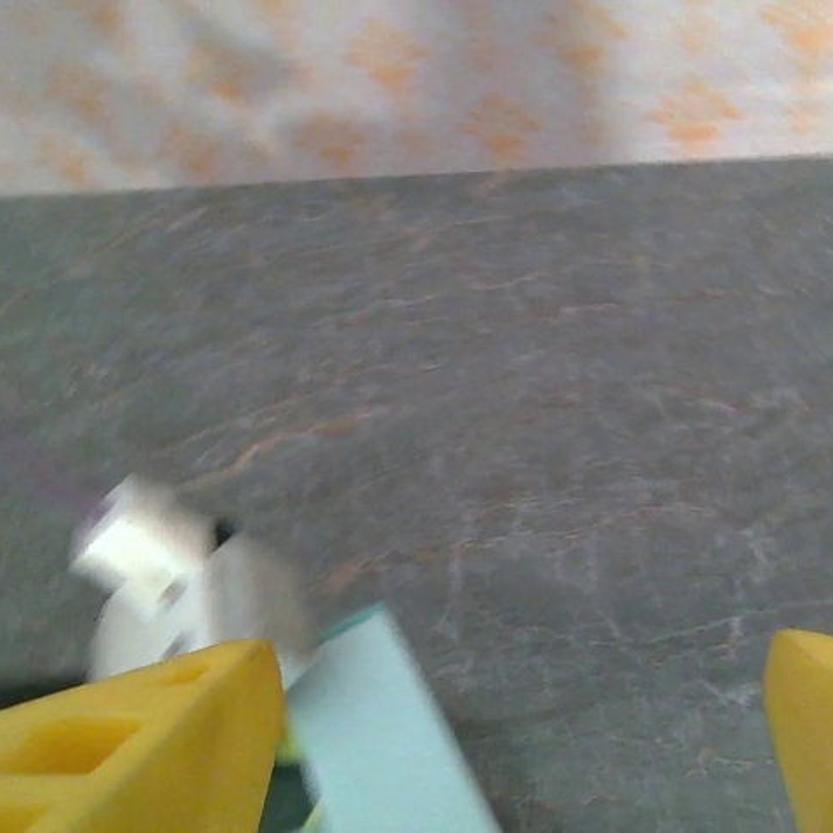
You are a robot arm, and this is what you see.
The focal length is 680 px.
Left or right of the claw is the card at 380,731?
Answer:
left
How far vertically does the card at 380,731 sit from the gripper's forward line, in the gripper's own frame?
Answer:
4 inches down
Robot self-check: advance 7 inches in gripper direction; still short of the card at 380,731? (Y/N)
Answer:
N
